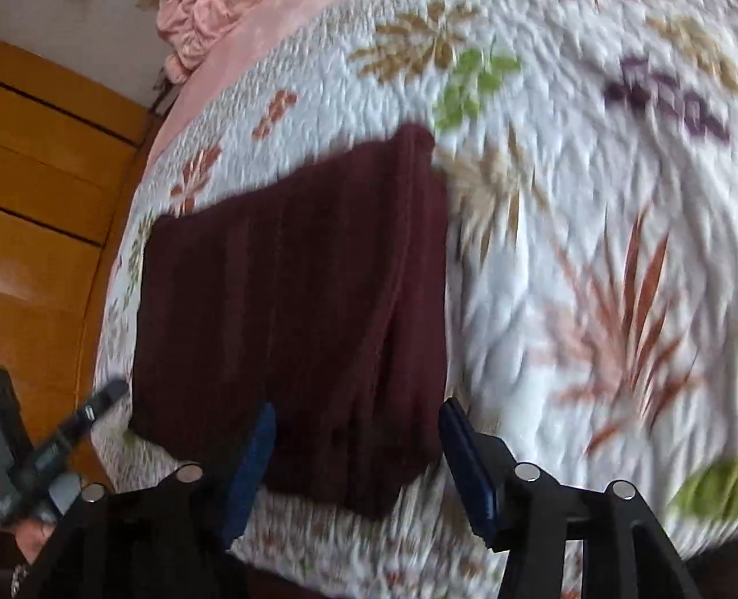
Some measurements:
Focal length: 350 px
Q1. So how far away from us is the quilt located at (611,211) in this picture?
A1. 13.6cm

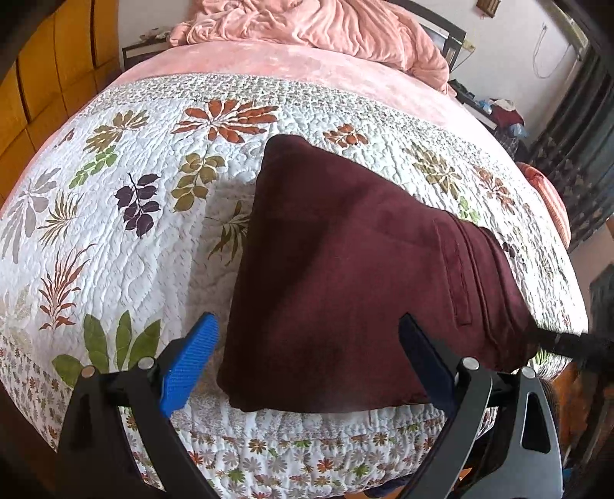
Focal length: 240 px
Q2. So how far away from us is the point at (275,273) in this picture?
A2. 14.7cm

